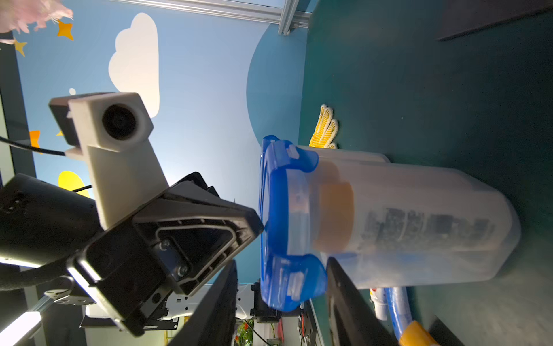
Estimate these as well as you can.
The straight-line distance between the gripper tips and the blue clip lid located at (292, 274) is 0.8 centimeters.
